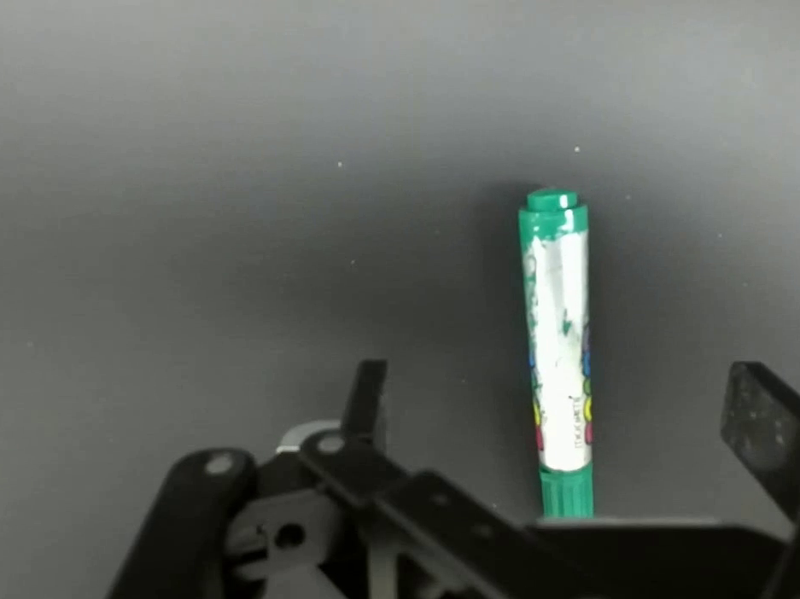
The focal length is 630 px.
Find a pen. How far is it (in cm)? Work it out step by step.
Pixel: (560, 349)
Opposite edges: (529, 354), (589, 353)
Size in pixels = sqrt((589 - 529)**2 + (354 - 353)**2) = 60 px
True size ~ 1.8 cm
Depth = focal length * true size / size in pixels = 630 * 1.8 / 60 = 18.9 cm
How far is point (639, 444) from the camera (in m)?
0.214
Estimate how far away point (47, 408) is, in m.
0.214
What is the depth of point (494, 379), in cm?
20.8
